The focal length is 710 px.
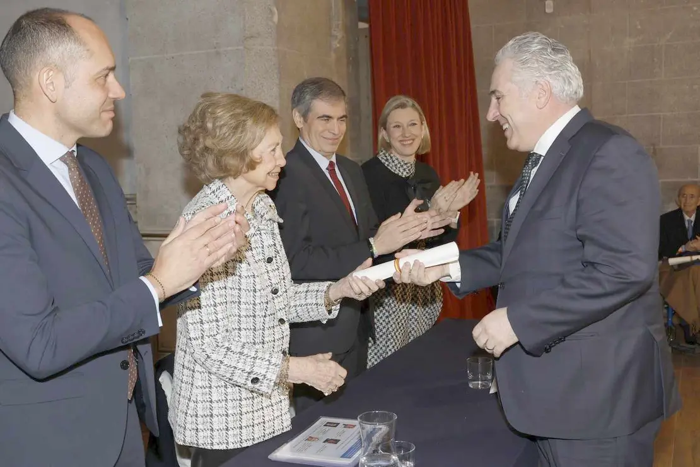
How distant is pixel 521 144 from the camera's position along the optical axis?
2.14m

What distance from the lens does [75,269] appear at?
1666 mm

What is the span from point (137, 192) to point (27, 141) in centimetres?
259

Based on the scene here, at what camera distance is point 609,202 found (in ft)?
6.01

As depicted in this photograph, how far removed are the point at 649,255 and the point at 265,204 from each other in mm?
1171

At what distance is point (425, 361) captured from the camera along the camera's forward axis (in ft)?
8.78

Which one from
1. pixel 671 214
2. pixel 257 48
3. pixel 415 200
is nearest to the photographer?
pixel 415 200

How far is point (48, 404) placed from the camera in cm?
162

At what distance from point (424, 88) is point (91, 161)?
12.4ft

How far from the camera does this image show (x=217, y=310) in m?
2.05

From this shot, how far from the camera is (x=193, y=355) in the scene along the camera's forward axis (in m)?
2.03

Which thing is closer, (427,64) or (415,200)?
(415,200)

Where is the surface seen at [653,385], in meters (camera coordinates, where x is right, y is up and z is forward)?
(0.83, -0.42, 1.95)

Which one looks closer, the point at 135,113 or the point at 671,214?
the point at 135,113

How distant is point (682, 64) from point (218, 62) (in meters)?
5.26

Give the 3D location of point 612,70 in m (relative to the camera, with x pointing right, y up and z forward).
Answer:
(2.71, 1.68, 7.33)

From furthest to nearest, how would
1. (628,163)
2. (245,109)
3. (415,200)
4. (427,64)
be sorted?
(427,64)
(415,200)
(245,109)
(628,163)

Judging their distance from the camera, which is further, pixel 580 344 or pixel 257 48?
pixel 257 48

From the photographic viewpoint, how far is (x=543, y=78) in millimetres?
2035

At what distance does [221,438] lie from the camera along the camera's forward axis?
2.07 m

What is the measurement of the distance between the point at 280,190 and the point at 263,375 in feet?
3.64

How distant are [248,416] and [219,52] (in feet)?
8.02

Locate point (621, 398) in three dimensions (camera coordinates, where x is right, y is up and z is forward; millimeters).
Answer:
(726, -441, 1897)
